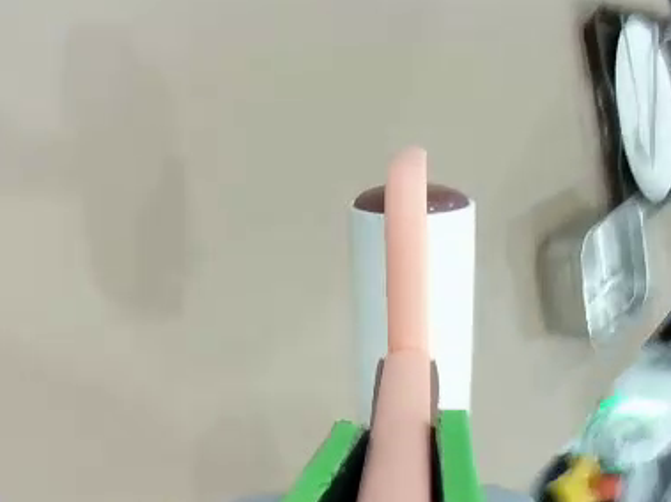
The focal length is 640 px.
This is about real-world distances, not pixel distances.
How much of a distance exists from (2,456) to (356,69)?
34.0 cm

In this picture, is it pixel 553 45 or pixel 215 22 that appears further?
pixel 553 45

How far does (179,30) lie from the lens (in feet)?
1.16

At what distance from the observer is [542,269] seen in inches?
24.69

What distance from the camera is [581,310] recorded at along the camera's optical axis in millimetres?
593

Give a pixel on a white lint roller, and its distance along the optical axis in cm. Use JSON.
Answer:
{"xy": [452, 313], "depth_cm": 19.6}

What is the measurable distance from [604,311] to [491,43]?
332 millimetres

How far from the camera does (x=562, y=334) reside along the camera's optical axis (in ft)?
2.08

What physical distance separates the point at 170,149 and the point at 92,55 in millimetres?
69

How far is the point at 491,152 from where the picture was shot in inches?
22.38

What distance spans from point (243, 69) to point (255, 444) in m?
0.23

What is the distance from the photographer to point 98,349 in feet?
1.05

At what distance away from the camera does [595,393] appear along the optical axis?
0.72 meters

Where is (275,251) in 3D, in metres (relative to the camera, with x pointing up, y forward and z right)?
(0.000, 0.403, -0.038)

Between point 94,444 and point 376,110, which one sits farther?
point 376,110

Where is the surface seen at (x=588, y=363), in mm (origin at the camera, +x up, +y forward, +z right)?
(-131, 706, 296)

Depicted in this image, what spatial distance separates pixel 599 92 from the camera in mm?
740
